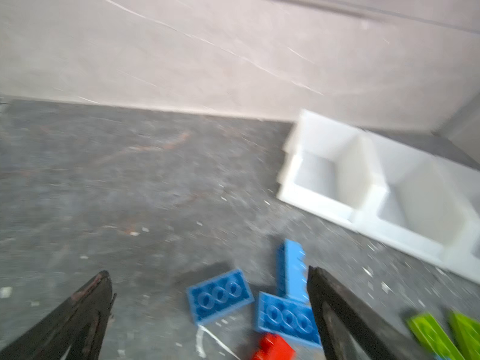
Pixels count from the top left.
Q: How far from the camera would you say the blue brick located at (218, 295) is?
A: Approximately 218 mm.
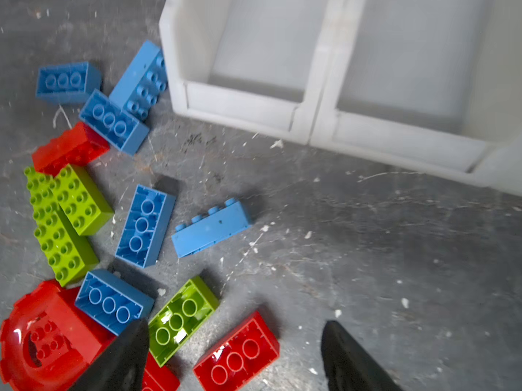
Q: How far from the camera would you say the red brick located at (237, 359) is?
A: Approximately 193 mm.
